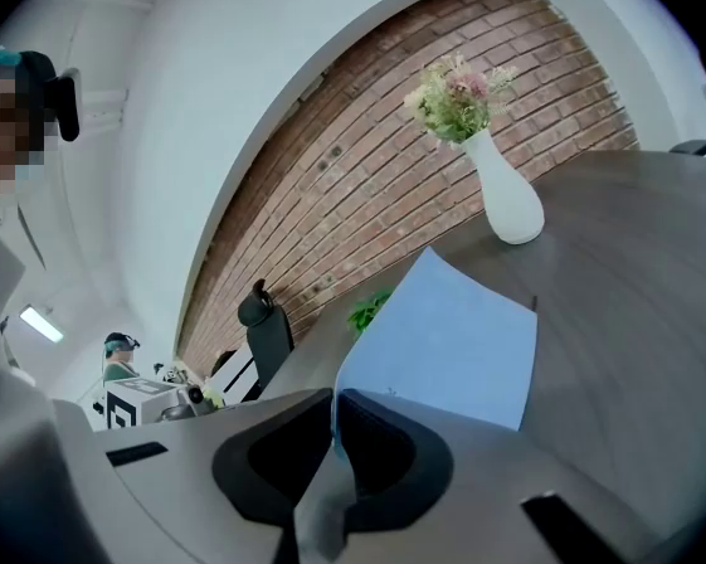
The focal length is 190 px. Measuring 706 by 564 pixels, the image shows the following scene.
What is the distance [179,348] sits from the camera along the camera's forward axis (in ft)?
7.539

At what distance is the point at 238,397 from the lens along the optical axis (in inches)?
35.90

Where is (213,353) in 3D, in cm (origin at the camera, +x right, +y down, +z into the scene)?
(-156.4, 78.1, 173.1)

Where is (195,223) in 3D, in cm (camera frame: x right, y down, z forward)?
(-75.1, -29.8, 73.6)

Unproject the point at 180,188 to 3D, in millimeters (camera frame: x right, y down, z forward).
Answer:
(-812, -470, 665)

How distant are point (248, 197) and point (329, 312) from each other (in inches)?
24.60

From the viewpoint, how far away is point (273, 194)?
2.336ft

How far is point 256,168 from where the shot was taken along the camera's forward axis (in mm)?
675

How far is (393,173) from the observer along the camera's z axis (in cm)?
56.6

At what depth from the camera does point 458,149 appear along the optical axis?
0.475 m

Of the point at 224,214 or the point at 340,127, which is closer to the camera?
the point at 340,127

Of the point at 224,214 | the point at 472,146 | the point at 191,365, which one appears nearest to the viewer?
the point at 472,146

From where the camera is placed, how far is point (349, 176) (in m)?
0.608

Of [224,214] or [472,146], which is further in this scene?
[224,214]

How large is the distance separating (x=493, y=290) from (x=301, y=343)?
0.596m

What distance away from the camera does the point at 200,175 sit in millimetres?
608

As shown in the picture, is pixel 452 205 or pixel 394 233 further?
pixel 394 233

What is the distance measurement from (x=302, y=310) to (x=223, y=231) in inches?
23.95

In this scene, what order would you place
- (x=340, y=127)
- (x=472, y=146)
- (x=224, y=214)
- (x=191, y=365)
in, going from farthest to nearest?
1. (x=191, y=365)
2. (x=224, y=214)
3. (x=340, y=127)
4. (x=472, y=146)

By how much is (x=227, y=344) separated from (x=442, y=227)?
184.7 cm

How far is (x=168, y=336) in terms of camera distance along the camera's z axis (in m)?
1.785

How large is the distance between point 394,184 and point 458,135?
346 millimetres

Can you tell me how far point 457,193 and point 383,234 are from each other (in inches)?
10.98
